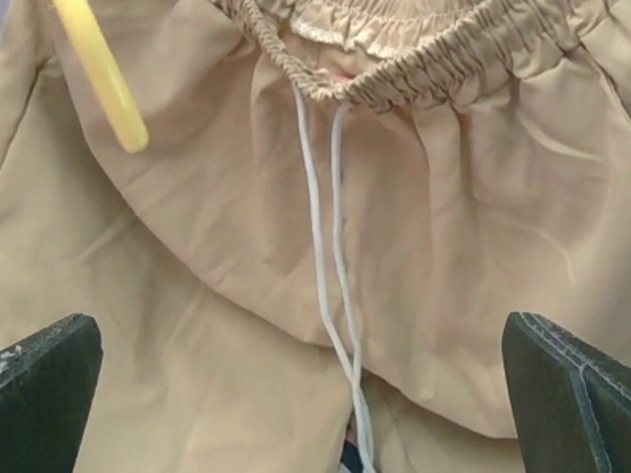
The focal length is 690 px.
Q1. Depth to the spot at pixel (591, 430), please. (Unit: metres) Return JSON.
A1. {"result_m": 0.099}

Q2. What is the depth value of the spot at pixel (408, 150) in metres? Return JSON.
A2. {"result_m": 0.347}

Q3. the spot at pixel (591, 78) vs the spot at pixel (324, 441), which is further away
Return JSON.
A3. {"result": "spot at pixel (324, 441)"}

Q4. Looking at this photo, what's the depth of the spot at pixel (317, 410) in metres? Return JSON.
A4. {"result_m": 0.447}

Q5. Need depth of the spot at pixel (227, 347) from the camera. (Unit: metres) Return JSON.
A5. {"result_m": 0.469}

